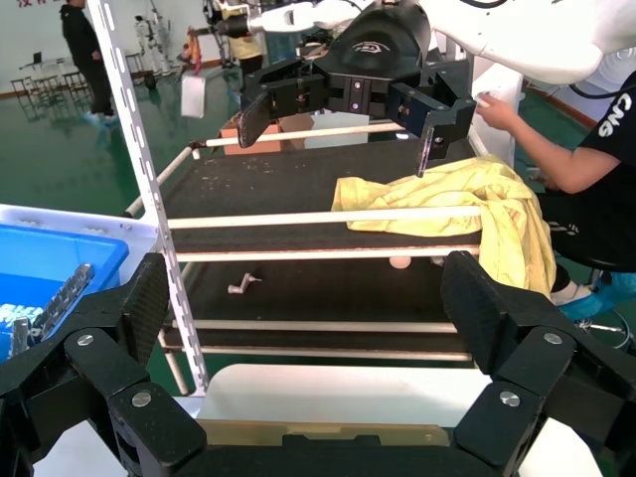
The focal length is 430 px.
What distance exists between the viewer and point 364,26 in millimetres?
325

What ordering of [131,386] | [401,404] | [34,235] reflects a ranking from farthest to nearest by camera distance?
[401,404] > [34,235] > [131,386]

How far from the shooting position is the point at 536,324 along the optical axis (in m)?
0.116

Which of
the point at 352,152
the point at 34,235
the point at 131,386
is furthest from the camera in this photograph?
the point at 352,152

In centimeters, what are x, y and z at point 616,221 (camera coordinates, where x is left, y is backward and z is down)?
(-80.9, -124.6, -4.7)

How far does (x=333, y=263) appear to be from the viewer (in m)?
1.771

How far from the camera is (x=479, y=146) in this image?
5.091 ft

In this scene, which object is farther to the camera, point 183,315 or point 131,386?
point 183,315

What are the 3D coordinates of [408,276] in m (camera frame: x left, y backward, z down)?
(-0.338, -1.667, 0.145)

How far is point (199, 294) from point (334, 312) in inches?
21.01

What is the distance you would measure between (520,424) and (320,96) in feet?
0.893

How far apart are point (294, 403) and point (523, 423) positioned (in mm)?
721

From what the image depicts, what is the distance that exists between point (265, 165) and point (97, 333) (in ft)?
5.388

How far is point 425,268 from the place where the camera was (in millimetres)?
1705

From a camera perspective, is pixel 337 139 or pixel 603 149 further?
pixel 337 139

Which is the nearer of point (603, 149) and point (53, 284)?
point (53, 284)

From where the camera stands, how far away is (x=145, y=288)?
0.128 meters

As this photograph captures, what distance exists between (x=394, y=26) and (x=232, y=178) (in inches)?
53.16

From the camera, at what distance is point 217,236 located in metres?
1.263

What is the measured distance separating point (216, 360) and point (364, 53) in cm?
144.2

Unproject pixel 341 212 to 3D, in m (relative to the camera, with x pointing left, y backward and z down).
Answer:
(-0.060, -1.181, -0.071)

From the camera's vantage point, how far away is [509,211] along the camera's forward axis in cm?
107.5

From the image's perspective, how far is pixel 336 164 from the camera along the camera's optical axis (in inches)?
63.95
